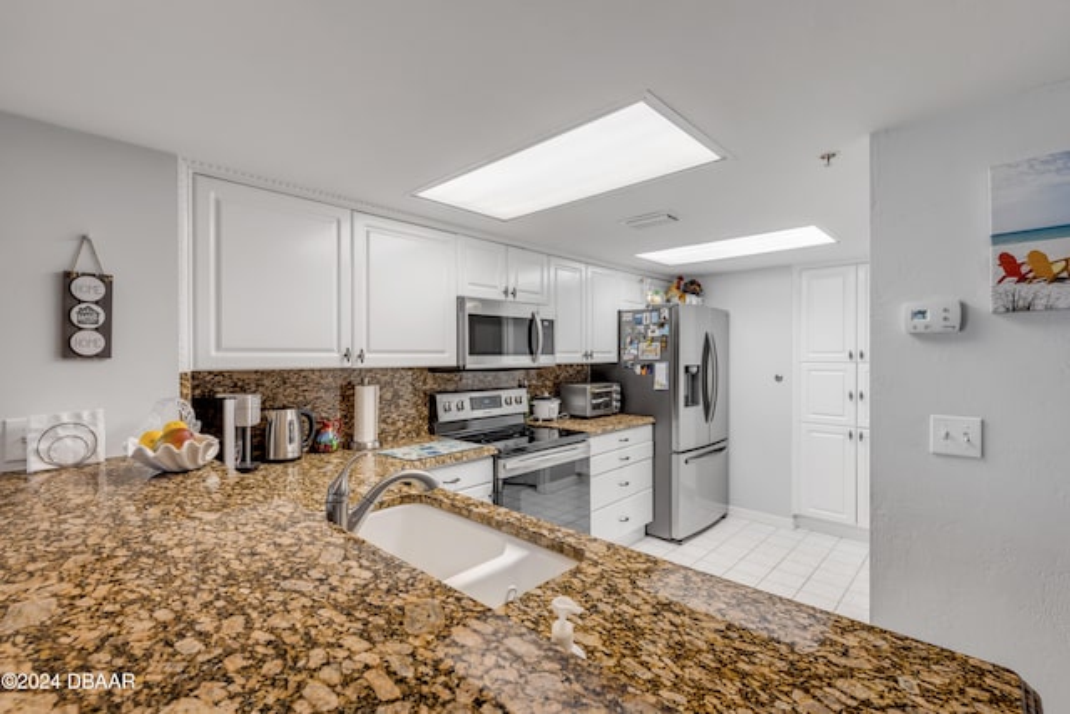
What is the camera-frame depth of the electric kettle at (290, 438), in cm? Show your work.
Opposite edges: (290, 406), (290, 461)
True size parallel to the image plane ≈ 24.5 cm
Size in pixels = 461 − 406 = 55 px
Focal length ≈ 490 px
Distance = focal length × true size ÷ size in pixels = 490 × 24.5 ÷ 55 = 218.3 cm
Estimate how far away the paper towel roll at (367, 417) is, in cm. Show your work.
Opposite edges: (366, 384), (365, 450)
True size parallel to the image plane ≈ 34.2 cm
Size in pixels = √((366 − 365)² + (450 − 384)²) = 66 px
Distance = focal length × true size ÷ size in pixels = 490 × 34.2 ÷ 66 = 253.9 cm
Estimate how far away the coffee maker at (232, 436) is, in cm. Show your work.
Opposite edges: (240, 393), (240, 471)
True size parallel to the image plane ≈ 31.8 cm
Size in pixels = 471 − 393 = 78 px
Distance = focal length × true size ÷ size in pixels = 490 × 31.8 ÷ 78 = 199.8 cm
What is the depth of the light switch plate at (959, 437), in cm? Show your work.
Opposite edges: (929, 436), (982, 436)
True size parallel to the image plane ≈ 16.5 cm
Size in pixels = 982 − 929 = 53 px
Distance = focal length × true size ÷ size in pixels = 490 × 16.5 ÷ 53 = 152.5 cm
